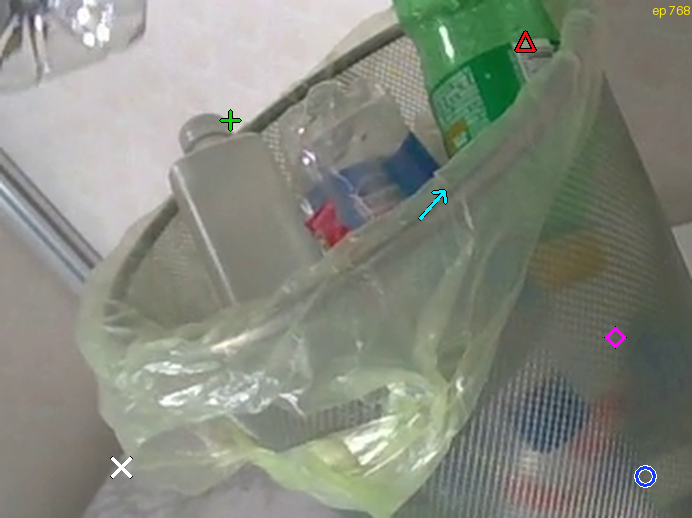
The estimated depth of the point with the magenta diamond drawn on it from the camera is 34 cm.
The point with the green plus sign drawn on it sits 80 cm from the camera.
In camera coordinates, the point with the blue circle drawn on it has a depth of 36 cm.
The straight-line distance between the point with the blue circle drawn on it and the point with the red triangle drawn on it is 19 cm.
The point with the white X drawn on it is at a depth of 92 cm.
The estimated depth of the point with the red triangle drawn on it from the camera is 33 cm.
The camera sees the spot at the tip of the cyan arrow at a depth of 27 cm.
